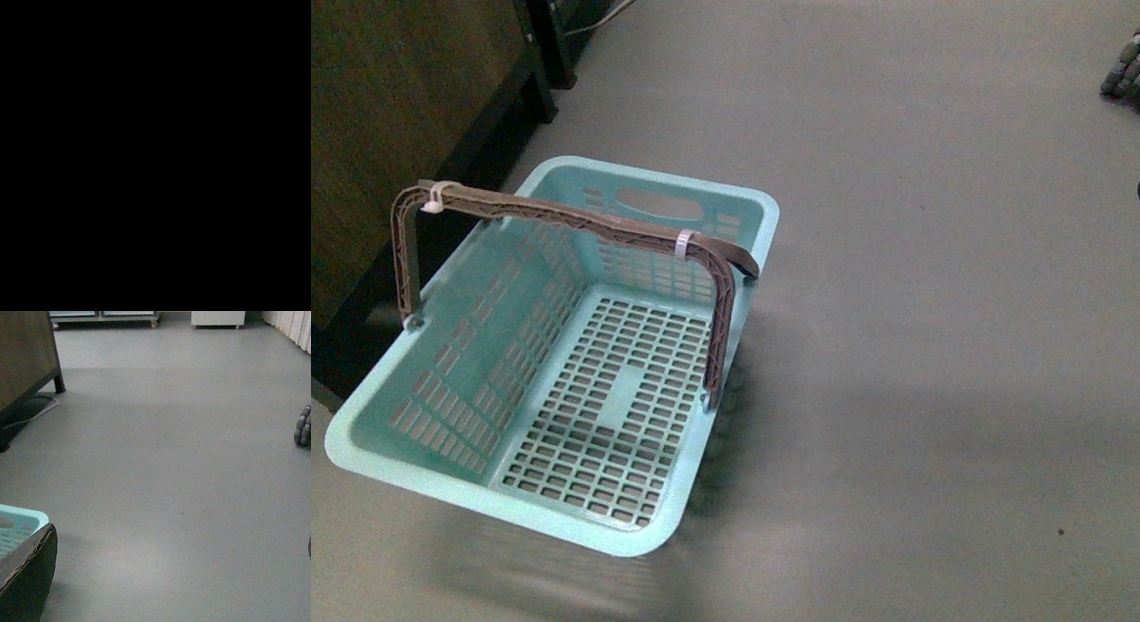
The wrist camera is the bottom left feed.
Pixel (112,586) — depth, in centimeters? 69.5 centimeters
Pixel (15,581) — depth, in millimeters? 74 millimeters
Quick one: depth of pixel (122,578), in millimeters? 712 millimeters
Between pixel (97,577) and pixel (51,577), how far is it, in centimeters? 66.6 centimeters
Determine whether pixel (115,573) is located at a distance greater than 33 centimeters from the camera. yep
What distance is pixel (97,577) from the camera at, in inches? 28.1 inches
